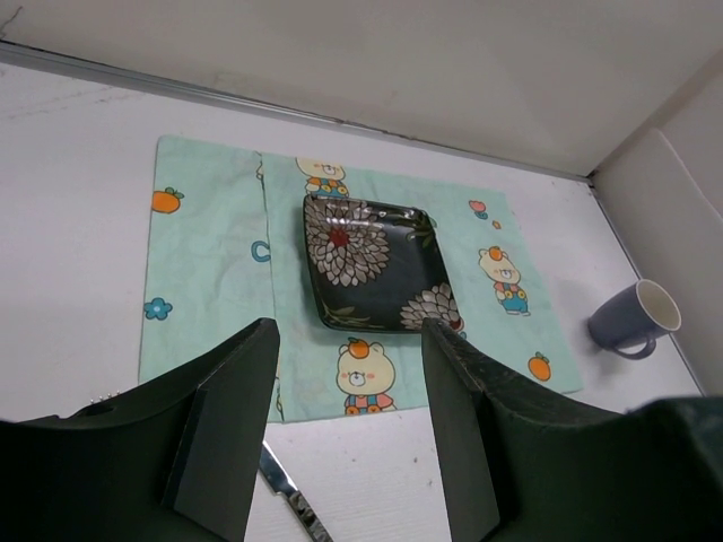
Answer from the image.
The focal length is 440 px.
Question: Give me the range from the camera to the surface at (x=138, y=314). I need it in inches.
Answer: About 17 inches

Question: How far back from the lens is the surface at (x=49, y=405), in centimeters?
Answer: About 36 centimeters

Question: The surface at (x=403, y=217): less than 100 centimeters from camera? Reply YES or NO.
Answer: YES

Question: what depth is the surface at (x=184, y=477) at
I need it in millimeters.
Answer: About 73 millimeters

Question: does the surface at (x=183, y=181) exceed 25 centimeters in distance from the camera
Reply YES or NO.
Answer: YES

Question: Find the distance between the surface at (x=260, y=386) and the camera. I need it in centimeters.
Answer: About 12 centimeters

